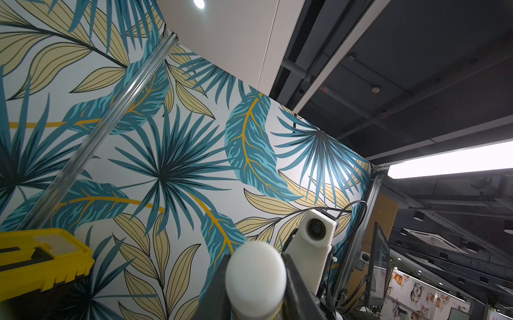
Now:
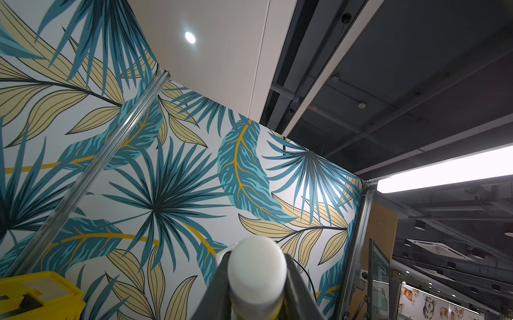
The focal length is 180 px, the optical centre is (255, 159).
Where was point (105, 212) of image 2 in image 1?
[111, 177]
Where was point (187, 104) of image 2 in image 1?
[195, 71]
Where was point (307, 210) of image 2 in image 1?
[313, 190]
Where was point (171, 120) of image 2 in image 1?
[178, 87]
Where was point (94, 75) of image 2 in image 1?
[98, 29]
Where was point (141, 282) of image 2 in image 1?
[147, 246]
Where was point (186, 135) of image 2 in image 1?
[193, 104]
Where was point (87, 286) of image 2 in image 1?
[95, 245]
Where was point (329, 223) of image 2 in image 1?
[334, 205]
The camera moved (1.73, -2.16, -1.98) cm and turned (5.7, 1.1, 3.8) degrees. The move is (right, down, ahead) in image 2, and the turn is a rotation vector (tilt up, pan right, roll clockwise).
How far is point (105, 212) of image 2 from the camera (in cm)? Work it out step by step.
Match in image 1: (111, 177)
Lens distortion: small
With the camera's turn undone = (111, 177) rotated by (-5.7, -1.1, -3.8) degrees = (105, 206)
Disparity in y = 206 - 212 = -6 px, too small to triangulate
Estimated depth ≈ 63.6 cm
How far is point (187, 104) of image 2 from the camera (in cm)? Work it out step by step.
Match in image 1: (195, 71)
Lens distortion: small, but non-square pixels can throw off triangulation
Estimated depth ≈ 78.8 cm
